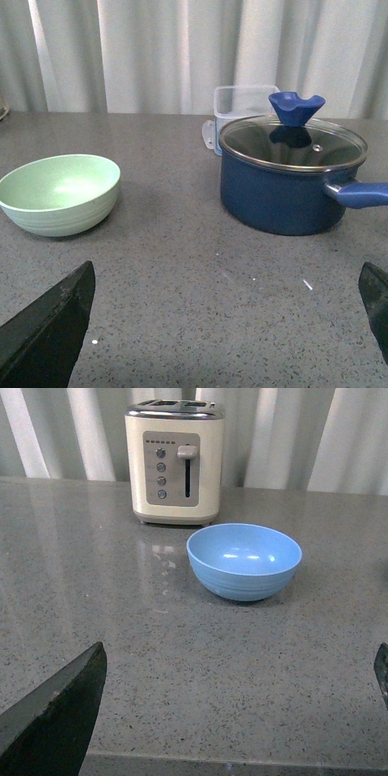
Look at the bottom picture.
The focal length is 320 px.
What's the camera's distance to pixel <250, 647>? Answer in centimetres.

It's 31.1 cm away.

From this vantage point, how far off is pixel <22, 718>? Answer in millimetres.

68 mm from the camera.

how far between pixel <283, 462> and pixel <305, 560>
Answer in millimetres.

I'd say 377 mm.

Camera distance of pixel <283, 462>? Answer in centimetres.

Maybe 75.1 cm.

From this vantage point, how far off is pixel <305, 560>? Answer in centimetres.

It's roughly 47.2 cm from the lens.

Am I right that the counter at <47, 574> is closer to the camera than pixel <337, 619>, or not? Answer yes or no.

no

